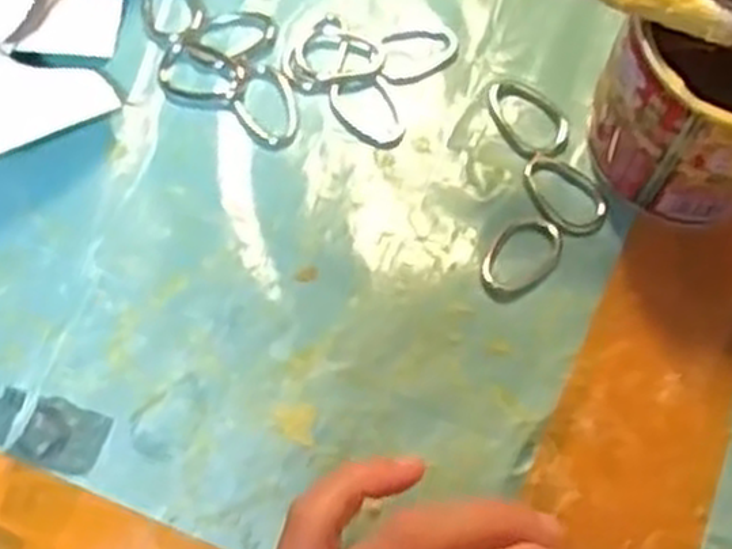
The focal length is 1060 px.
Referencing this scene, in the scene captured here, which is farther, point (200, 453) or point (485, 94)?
point (485, 94)

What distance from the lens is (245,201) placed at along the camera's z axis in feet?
1.09

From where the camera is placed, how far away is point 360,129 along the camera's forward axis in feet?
1.12

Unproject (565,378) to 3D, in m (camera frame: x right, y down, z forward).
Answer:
(0.060, 0.031, 0.316)

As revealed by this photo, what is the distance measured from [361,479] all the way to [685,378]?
107mm

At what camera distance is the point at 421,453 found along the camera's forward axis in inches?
12.25

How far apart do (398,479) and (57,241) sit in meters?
0.13

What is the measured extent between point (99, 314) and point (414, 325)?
3.76 inches

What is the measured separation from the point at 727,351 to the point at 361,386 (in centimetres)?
11.2

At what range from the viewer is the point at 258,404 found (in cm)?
31.4

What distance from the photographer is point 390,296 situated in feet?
1.05

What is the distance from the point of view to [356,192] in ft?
1.09

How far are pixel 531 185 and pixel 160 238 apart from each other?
0.383 feet

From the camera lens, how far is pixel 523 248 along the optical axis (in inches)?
12.79

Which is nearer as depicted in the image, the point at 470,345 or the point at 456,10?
the point at 470,345

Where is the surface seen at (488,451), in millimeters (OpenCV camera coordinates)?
(36, 52, 312)

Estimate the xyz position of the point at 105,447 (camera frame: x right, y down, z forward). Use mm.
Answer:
(-76, 51, 312)

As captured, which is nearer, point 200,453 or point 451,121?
point 200,453

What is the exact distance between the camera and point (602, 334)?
0.32m

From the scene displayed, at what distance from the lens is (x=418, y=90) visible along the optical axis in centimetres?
34.5

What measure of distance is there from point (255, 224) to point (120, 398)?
0.218ft
